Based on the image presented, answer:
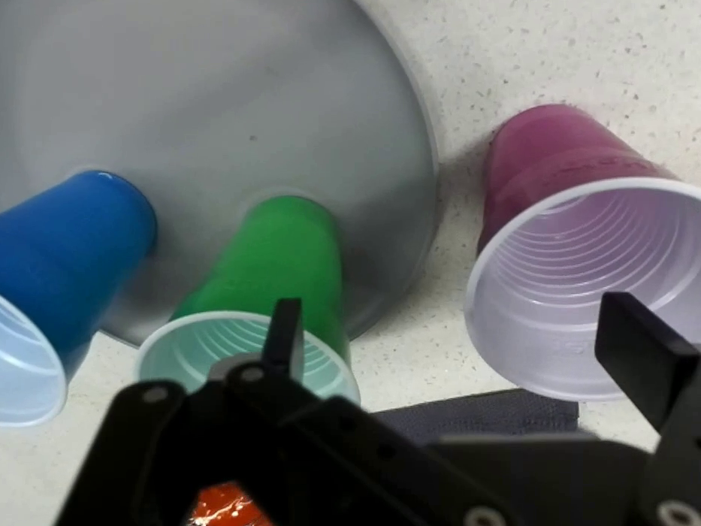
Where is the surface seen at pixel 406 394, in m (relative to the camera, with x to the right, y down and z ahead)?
(0.039, 0.092, 0.387)

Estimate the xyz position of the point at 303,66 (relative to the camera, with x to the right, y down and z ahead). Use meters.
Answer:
(-0.023, -0.095, 0.263)

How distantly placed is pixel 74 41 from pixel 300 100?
11.4 cm

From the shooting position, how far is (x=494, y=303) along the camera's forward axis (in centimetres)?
22.0

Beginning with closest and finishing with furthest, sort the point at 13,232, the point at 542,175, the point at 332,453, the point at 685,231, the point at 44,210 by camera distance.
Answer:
the point at 332,453 → the point at 542,175 → the point at 685,231 → the point at 13,232 → the point at 44,210

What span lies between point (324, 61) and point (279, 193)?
0.252 feet

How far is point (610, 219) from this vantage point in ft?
0.844

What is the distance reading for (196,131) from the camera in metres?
0.288

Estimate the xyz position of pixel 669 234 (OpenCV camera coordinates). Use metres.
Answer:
(0.125, -0.011, 0.215)

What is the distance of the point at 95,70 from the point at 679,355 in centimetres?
28.0

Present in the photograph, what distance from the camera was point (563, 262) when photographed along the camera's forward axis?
26.3 centimetres

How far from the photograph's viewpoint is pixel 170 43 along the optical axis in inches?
10.39

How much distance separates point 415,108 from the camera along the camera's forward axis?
0.257 meters

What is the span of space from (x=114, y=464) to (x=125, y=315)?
29.6cm

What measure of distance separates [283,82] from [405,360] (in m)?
0.196

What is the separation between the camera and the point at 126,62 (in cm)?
27.2

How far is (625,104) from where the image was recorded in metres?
0.258

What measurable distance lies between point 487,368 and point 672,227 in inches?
6.94

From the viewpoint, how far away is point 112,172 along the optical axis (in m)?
0.308

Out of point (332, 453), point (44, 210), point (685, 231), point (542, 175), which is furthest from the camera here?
point (44, 210)

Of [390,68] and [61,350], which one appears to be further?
[390,68]

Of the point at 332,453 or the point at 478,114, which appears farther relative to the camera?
the point at 478,114
